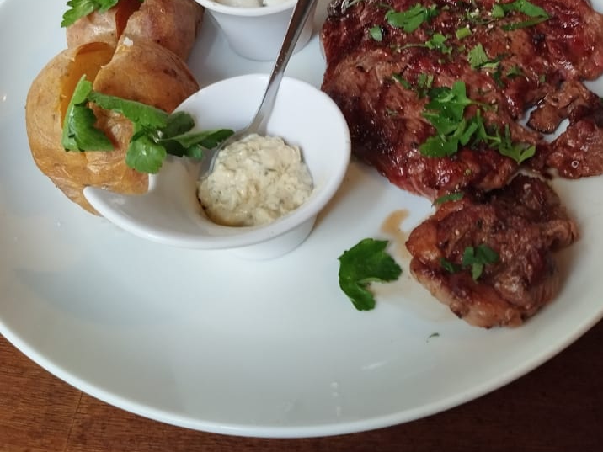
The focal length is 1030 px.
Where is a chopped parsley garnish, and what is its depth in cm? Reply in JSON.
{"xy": [145, 130], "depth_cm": 40.4}
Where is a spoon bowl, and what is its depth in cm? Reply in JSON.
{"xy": [182, 176], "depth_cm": 41.5}
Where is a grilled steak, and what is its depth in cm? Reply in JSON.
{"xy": [474, 107], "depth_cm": 44.6}
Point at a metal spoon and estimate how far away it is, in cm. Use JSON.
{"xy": [285, 46], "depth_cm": 45.1}
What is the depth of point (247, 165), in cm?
41.2
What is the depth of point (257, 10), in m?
0.47
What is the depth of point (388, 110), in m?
0.45
